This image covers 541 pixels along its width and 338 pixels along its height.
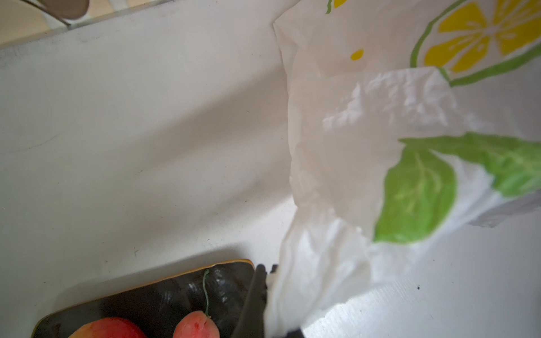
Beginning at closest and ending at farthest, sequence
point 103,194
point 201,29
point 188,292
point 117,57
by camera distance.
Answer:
point 188,292 → point 103,194 → point 117,57 → point 201,29

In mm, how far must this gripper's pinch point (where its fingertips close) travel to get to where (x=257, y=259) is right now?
137

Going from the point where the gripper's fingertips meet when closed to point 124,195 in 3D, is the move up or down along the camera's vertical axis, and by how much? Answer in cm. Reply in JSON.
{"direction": "up", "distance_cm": 2.2}

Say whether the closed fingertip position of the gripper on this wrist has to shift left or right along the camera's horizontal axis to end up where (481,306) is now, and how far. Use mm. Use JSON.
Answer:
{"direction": "right", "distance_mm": 275}

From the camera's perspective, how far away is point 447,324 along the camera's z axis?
0.232 metres

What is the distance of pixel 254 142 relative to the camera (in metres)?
0.261

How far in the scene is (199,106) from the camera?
0.871 feet

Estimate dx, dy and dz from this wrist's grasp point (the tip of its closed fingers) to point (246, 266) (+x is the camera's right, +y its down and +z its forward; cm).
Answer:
(-2.4, 4.6, 10.5)

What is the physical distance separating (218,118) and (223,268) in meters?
0.178

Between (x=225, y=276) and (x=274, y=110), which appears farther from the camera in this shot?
(x=274, y=110)

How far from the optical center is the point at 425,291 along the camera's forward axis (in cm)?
23.9

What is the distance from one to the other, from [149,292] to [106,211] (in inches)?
3.89

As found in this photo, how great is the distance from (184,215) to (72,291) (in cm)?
12.2

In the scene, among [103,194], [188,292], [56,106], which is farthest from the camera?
[56,106]

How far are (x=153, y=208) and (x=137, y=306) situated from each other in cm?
9.0

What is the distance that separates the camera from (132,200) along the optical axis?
0.220 metres

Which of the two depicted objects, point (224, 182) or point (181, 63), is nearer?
point (224, 182)

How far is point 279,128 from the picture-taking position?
273 millimetres

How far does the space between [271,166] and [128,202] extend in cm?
17.4

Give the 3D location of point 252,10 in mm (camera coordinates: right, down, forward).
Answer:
(-30, -261, 332)

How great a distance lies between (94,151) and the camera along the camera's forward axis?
230 millimetres

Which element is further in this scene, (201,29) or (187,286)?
(201,29)

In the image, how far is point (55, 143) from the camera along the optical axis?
0.226 m

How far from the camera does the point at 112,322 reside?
156 mm

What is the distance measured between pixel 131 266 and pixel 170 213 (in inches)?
2.46

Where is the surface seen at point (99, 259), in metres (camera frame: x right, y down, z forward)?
(-0.182, 0.090, 0.200)

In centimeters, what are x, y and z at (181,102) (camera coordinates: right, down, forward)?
(-12.4, -8.7, 26.4)
